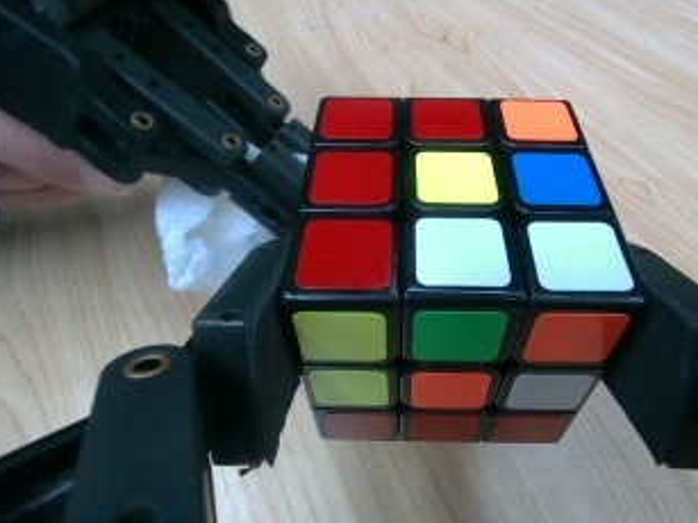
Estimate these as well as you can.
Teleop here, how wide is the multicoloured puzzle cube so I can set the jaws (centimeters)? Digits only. 5
